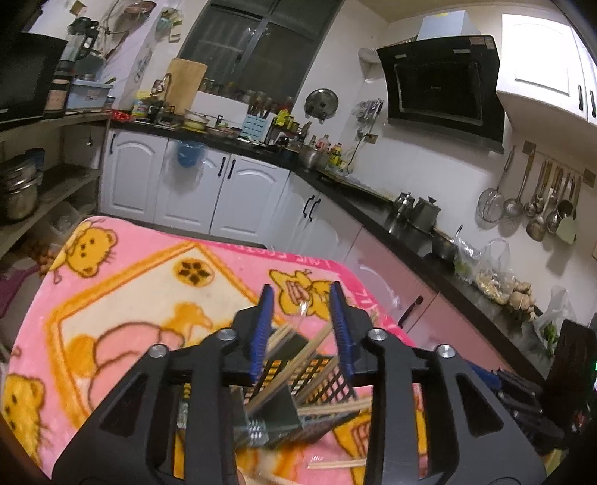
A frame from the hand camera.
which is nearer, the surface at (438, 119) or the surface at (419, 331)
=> Between the surface at (438, 119) and the surface at (419, 331), the one closer to the camera is the surface at (419, 331).
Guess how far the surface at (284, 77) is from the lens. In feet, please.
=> Seen from the camera, the surface at (284, 77) lies at a depth of 5.5ft.
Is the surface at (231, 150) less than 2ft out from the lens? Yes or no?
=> no
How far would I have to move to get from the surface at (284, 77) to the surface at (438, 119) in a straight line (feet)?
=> The Euclidean distance from the surface at (284, 77) to the surface at (438, 119) measures 4.5ft.
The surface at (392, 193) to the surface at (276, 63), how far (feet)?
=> The 3D distance between the surface at (392, 193) and the surface at (276, 63) comes to 5.0ft.
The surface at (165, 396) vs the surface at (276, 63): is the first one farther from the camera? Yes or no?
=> no
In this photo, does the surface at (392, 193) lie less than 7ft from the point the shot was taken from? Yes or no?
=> yes
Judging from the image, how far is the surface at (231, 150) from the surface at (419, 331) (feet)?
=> Between the surface at (231, 150) and the surface at (419, 331), the distance is 4.3ft.
